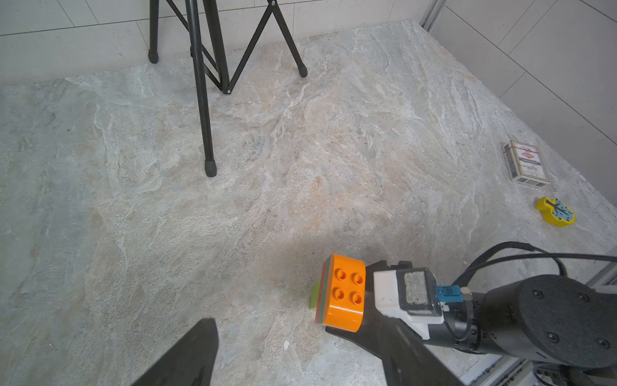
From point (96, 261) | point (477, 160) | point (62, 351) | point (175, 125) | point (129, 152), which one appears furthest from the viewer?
point (477, 160)

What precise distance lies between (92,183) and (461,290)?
1.625 ft

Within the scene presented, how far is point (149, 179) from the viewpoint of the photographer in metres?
0.333

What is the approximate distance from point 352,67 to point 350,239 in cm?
40.3

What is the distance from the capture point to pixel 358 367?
0.859ft

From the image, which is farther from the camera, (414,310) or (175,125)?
(175,125)

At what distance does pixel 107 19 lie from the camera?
0.373 metres

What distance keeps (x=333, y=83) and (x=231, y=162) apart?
289 mm

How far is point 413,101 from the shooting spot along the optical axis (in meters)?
0.487

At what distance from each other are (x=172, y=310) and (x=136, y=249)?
9.3 cm

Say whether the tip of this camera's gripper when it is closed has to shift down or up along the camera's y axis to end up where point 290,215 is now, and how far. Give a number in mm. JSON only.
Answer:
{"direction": "up", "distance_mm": 32}

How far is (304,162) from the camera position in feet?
1.246

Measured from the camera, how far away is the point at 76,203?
30.6 centimetres

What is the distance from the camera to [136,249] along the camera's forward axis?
289 millimetres

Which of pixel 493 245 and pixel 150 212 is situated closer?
pixel 150 212

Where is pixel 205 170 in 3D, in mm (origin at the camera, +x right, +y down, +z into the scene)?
(-154, -49, 351)

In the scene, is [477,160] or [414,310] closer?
[414,310]

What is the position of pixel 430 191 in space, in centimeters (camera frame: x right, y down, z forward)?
(23.4, -1.9, 38.6)

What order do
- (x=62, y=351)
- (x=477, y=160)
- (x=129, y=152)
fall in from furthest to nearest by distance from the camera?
1. (x=477, y=160)
2. (x=129, y=152)
3. (x=62, y=351)

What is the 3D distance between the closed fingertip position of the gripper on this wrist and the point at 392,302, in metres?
0.117

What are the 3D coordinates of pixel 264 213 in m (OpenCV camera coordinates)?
(-0.055, 0.016, 0.331)

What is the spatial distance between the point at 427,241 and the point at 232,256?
301 mm

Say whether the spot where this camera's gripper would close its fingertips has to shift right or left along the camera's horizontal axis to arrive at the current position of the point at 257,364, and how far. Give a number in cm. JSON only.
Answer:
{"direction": "left", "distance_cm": 4.9}

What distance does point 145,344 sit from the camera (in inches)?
9.74

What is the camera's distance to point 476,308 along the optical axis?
0.665 ft

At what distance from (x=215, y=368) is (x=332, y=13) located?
2.309 feet

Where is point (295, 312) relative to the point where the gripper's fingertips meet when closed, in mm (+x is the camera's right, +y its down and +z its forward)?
(-7, 82, 184)
